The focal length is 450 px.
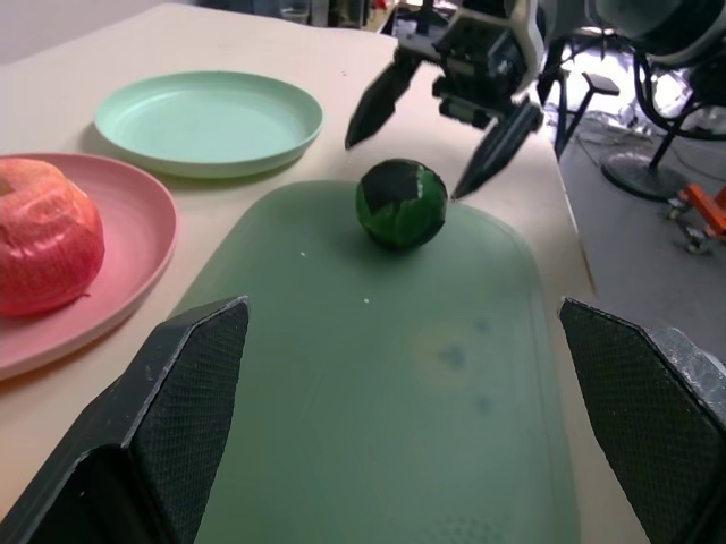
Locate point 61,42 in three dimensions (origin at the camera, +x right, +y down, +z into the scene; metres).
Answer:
(-0.368, -0.286, 0.540)

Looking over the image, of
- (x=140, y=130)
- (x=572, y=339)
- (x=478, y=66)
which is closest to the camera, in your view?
(x=572, y=339)

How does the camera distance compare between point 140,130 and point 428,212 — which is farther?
point 140,130

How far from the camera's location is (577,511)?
7.26 inches

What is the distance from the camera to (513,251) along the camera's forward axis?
12.36 inches

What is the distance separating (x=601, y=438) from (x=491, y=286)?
0.667 ft

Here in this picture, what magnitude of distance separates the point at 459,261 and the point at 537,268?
0.182 ft

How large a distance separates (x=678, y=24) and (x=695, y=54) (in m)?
0.03

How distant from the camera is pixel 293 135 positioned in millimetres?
407

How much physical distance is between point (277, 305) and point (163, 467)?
19.1cm

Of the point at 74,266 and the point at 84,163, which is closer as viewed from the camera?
the point at 74,266

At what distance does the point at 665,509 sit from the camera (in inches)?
2.65

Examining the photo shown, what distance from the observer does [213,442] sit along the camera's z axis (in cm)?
7.9

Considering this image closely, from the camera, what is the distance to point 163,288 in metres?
0.26

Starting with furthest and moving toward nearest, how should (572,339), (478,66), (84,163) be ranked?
1. (84,163)
2. (478,66)
3. (572,339)

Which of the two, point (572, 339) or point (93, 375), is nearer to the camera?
point (572, 339)

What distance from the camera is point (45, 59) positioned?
49.5cm

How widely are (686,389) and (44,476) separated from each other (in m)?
0.09

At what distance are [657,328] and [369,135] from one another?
287 mm

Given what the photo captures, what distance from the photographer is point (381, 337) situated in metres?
0.24

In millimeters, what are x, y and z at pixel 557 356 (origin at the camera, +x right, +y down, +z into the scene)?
(108, 45, 247)

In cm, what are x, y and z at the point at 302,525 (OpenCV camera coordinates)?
(-2.3, 9.6, 16.9)

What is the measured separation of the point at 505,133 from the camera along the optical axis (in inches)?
10.59
